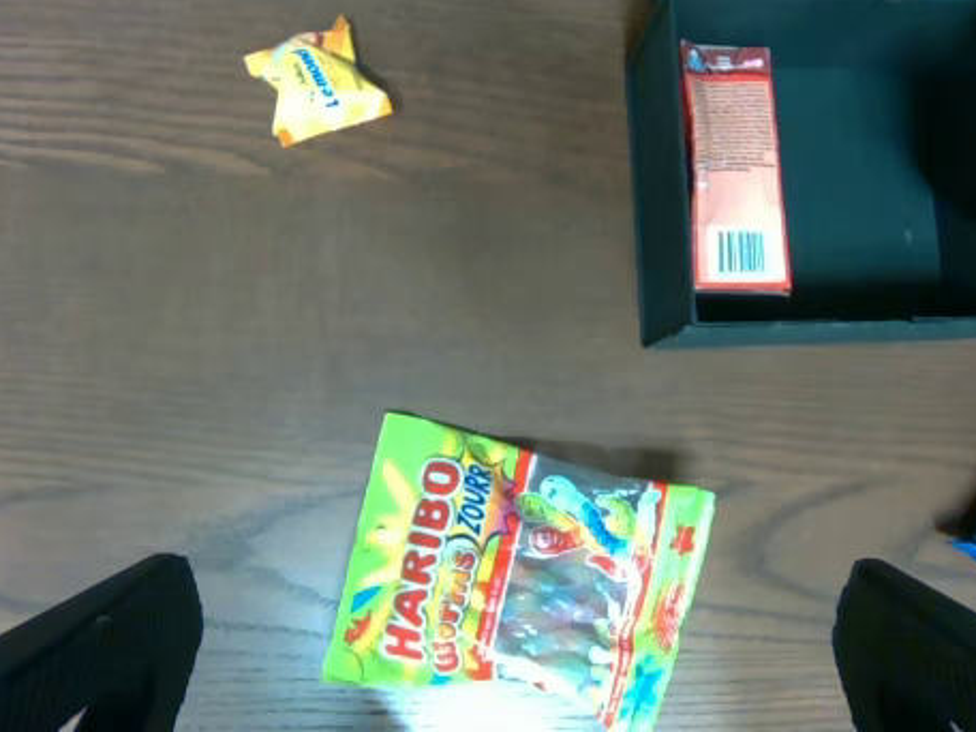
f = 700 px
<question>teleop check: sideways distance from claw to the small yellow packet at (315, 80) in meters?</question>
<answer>left by 0.109 m</answer>
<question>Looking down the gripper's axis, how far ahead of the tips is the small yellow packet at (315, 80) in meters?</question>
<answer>about 0.336 m</answer>
